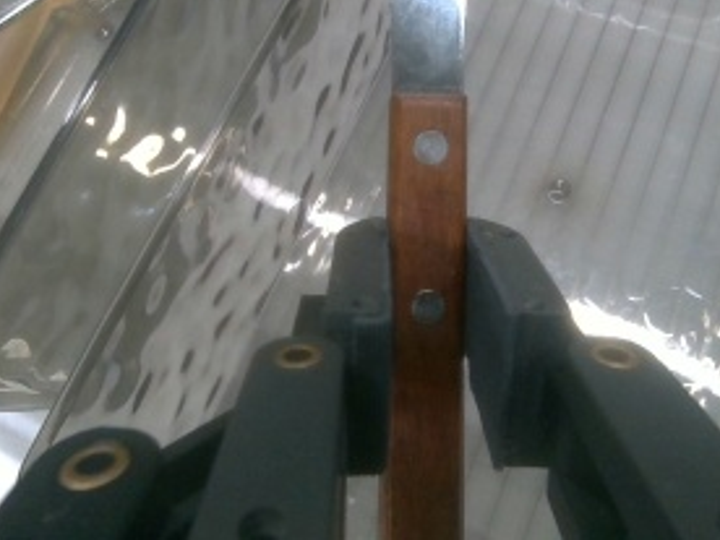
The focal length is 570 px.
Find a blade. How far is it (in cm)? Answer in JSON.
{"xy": [426, 11], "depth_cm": 8.6}
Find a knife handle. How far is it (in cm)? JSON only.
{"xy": [426, 181], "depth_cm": 8.4}
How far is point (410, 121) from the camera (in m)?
0.084
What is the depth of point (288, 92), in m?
0.146
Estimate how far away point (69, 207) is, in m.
0.135
